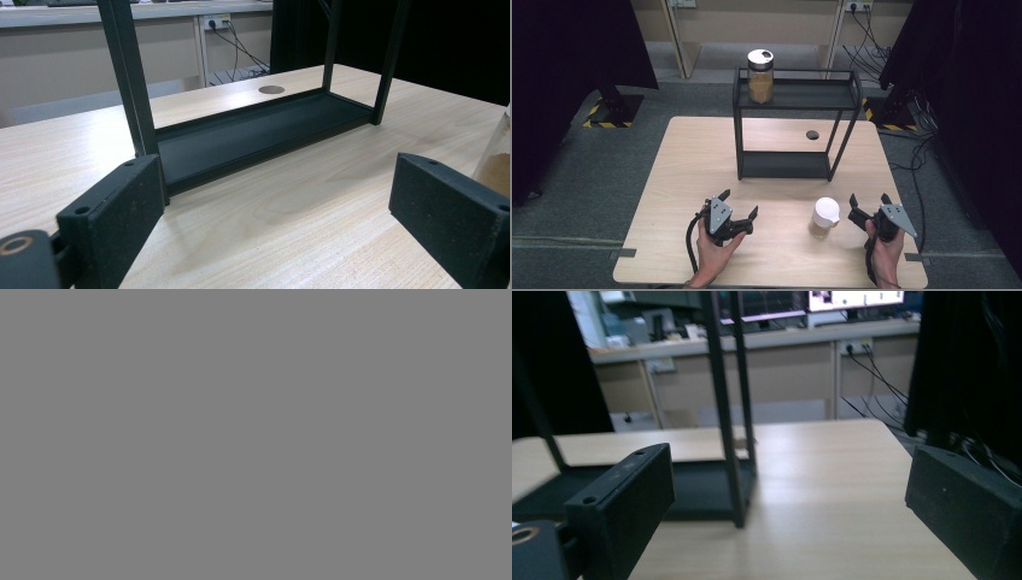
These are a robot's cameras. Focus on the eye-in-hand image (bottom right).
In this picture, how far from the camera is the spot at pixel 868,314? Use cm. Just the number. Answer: 174.1
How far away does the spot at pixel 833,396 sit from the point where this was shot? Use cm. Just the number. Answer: 160.0
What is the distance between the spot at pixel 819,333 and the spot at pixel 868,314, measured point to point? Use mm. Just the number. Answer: 536
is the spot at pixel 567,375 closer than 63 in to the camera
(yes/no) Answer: Yes
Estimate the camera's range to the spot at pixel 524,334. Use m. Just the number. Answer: 1.156
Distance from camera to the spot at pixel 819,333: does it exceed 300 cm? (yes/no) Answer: No
